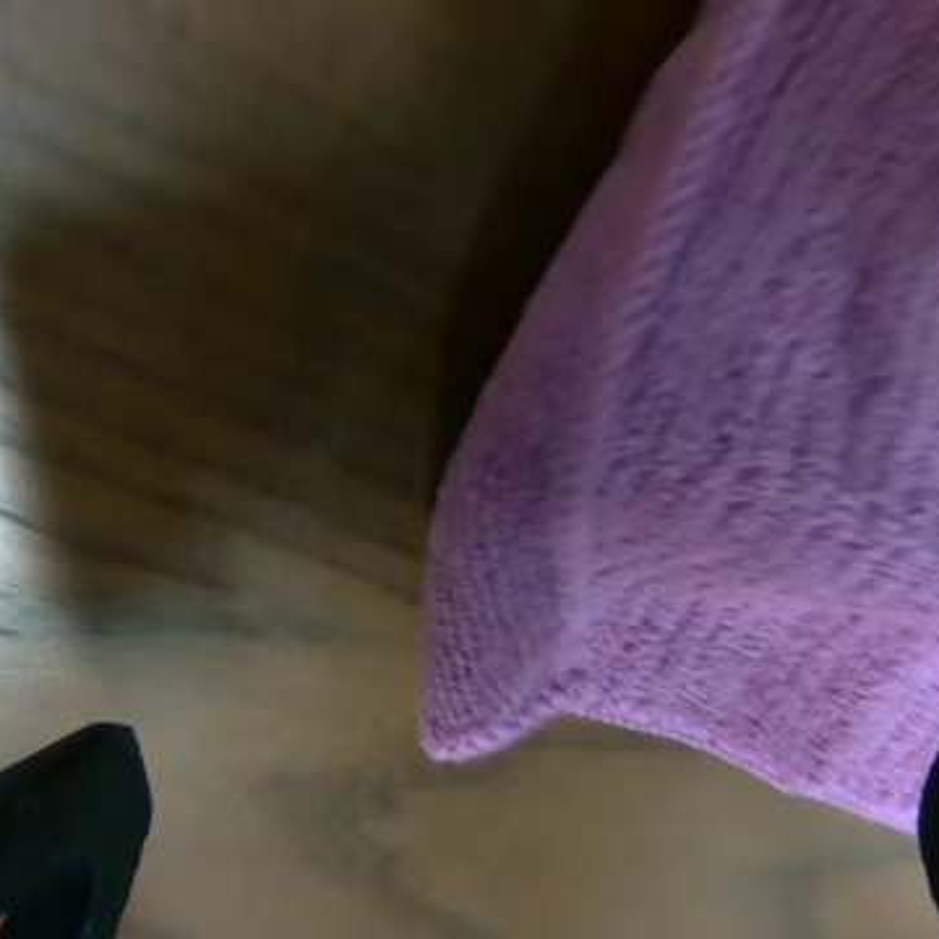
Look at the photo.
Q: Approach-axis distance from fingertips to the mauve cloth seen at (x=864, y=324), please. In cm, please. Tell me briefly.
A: 5.7cm or so.
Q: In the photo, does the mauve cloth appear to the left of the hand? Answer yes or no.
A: no
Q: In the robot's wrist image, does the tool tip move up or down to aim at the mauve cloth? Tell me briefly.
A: Up from the camera's view.
